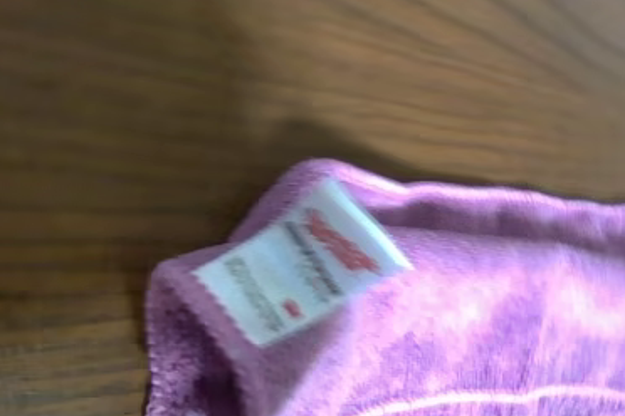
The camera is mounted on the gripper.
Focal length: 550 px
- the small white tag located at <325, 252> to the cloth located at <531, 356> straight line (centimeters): 13
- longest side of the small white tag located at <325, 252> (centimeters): 3
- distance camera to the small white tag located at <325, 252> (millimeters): 104
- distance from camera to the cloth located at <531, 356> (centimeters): 20
